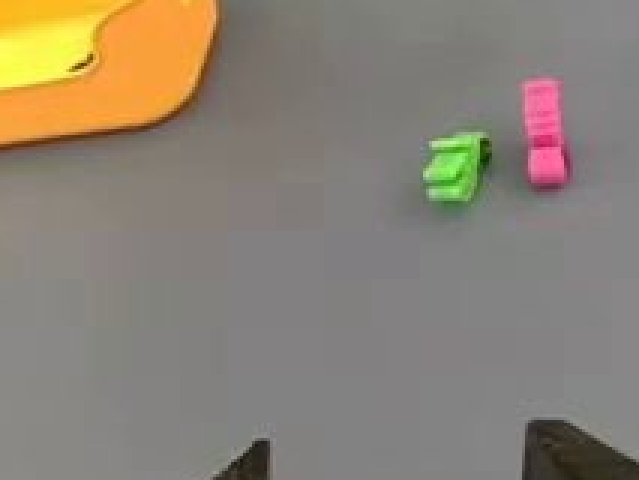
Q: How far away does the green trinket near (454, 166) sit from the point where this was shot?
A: 301 millimeters
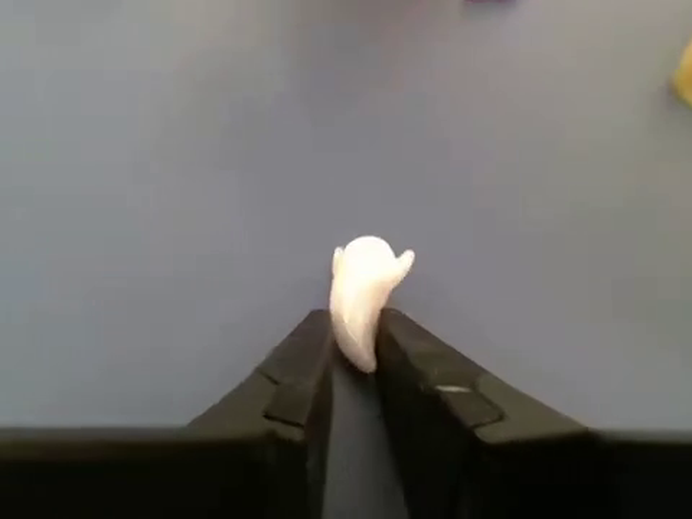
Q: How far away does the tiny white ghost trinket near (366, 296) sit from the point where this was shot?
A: 113 millimeters
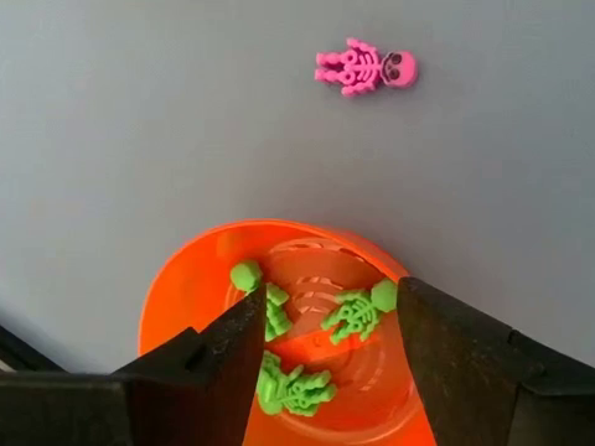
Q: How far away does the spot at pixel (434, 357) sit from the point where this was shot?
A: 83 millimeters
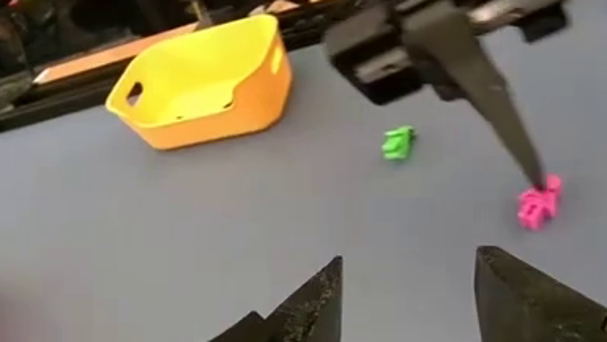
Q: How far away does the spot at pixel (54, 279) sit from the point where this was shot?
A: 398 millimeters
